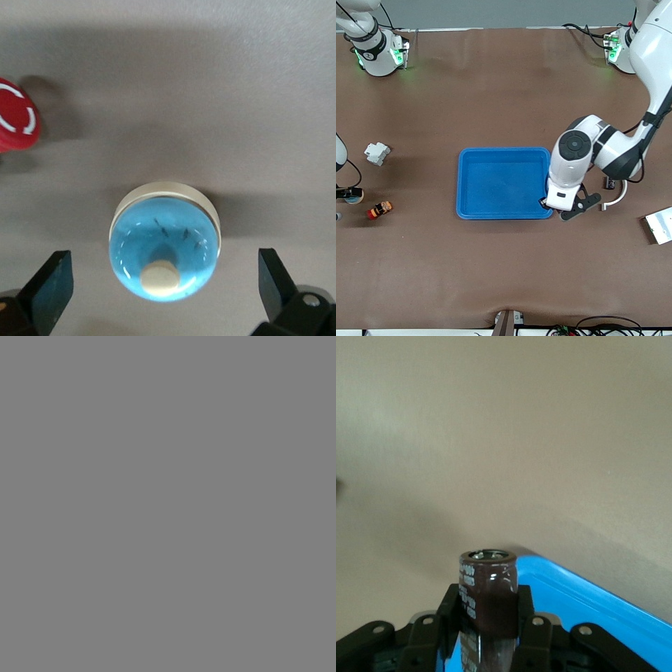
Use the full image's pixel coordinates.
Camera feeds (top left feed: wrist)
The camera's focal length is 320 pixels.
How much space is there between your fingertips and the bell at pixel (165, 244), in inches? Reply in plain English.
Right now, the bell at pixel (165, 244) is 0.5in from the gripper tips.
